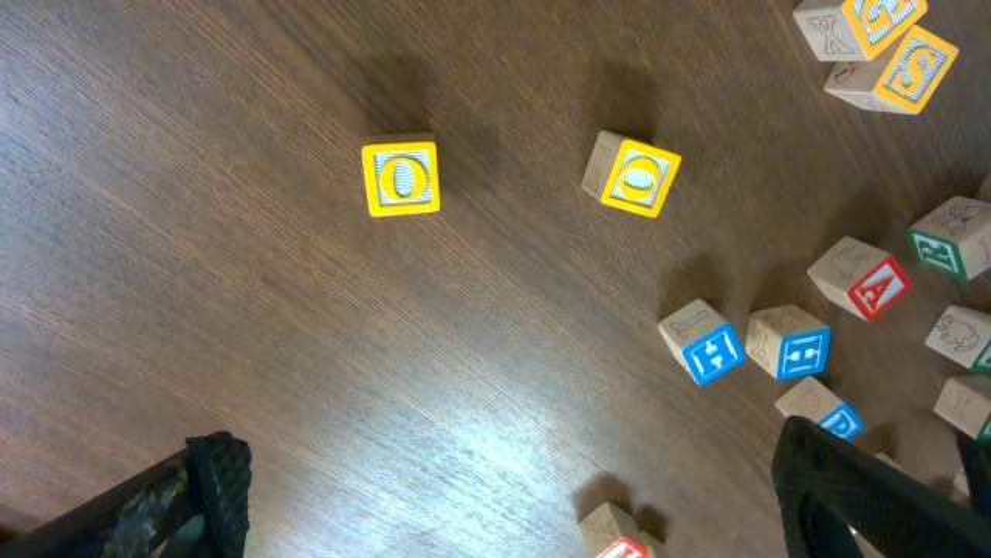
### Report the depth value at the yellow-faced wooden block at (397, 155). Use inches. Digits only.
8.1

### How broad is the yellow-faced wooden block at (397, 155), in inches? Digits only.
1.2

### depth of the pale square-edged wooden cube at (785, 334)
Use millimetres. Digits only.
278

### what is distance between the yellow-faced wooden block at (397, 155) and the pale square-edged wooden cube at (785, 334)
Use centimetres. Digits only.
22.9

